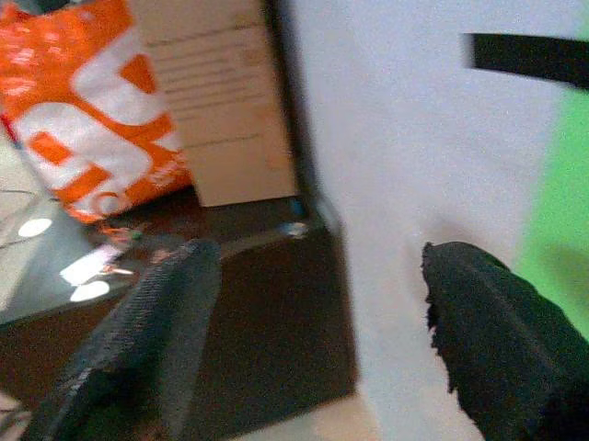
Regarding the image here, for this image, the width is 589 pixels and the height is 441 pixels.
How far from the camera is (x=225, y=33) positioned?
491 mm

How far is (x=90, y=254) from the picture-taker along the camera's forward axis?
596mm

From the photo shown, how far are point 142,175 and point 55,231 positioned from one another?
204 millimetres

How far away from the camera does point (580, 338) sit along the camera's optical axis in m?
0.063

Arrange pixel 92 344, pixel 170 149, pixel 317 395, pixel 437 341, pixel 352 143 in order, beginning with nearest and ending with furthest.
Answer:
1. pixel 92 344
2. pixel 437 341
3. pixel 352 143
4. pixel 170 149
5. pixel 317 395

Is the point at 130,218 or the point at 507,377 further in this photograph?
the point at 130,218

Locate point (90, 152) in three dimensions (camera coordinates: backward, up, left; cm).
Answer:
(-61.3, 10.6, 33.8)

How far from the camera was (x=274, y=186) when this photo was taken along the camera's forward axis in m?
0.630

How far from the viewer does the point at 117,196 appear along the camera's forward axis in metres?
0.657

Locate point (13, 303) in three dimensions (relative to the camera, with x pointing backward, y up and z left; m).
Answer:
(-0.546, -0.129, 0.415)

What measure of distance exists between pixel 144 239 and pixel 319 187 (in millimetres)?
308

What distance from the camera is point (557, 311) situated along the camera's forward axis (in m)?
0.069

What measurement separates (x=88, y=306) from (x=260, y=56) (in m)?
0.426

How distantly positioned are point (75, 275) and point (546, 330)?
0.627 meters

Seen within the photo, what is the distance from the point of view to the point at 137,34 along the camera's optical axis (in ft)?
1.844

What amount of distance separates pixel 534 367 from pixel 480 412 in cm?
1.7

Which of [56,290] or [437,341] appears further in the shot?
[56,290]

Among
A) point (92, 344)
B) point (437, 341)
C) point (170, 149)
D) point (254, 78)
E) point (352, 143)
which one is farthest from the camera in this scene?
point (170, 149)

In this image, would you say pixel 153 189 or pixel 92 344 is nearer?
pixel 92 344

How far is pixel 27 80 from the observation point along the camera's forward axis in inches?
21.97

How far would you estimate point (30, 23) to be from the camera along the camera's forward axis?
0.531 meters

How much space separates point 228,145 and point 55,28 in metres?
0.293

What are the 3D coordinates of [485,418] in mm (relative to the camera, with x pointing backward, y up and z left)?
(-70, -39, -36)
